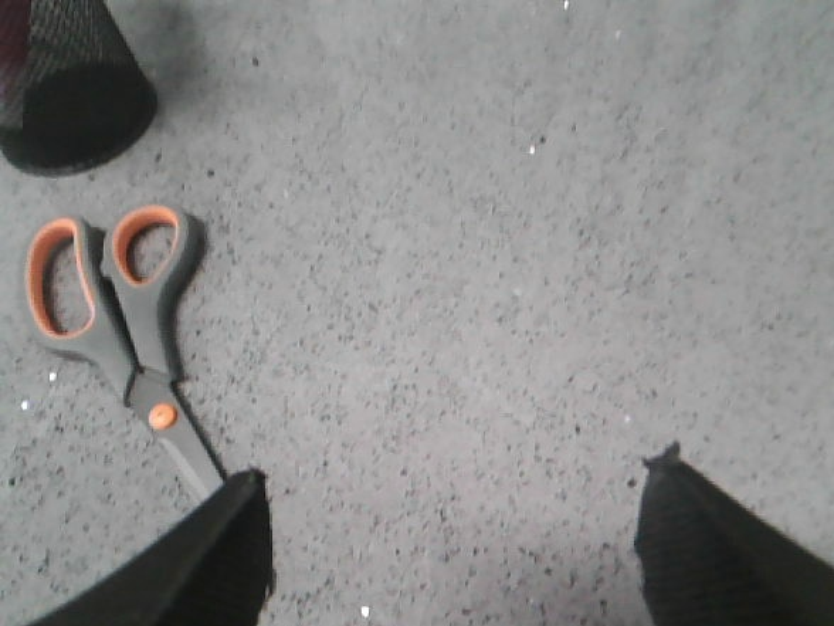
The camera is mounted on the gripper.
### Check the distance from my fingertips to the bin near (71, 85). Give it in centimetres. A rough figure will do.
The bin near (71, 85) is 32 centimetres away.

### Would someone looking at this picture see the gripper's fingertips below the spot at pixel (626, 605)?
No.

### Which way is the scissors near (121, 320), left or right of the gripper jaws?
Left, as far as I can tell.

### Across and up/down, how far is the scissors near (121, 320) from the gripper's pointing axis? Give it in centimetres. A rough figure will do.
It's 14 centimetres to the left and 3 centimetres down.

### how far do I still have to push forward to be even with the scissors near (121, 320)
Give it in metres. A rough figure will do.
Close to 0.18 metres.

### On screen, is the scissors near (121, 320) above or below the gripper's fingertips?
In the photo, the scissors near (121, 320) is above the gripper's fingertips.

